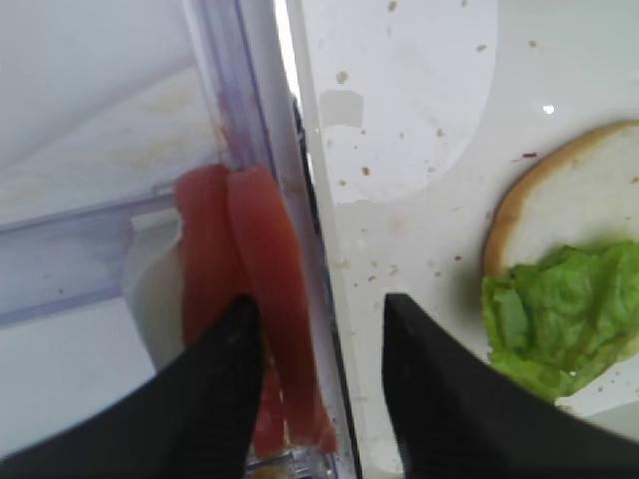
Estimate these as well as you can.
I want to know how far pixel (481, 93) is from the camera. [centimetres]
Depth: 16.6cm.
I'd like to know the distance between the tray at (418, 230) and pixel (441, 271). [centimetres]
I get 2.3cm.
How far away does the tray at (418, 230) sit from the point where this was shot in centimetres?
The depth is 18.4cm.
Which is farther away in this picture, pixel (214, 376) or pixel (622, 150)?
That's pixel (622, 150).
closest to cam between pixel (441, 271) and pixel (263, 105)?
Pixel (263, 105) is in front.
From where this photo was taken, how far away is pixel (35, 187) in centimetres?
The depth is 15.1cm.
distance camera pixel (556, 159)
[centimetres]
It's about 17.3cm away.
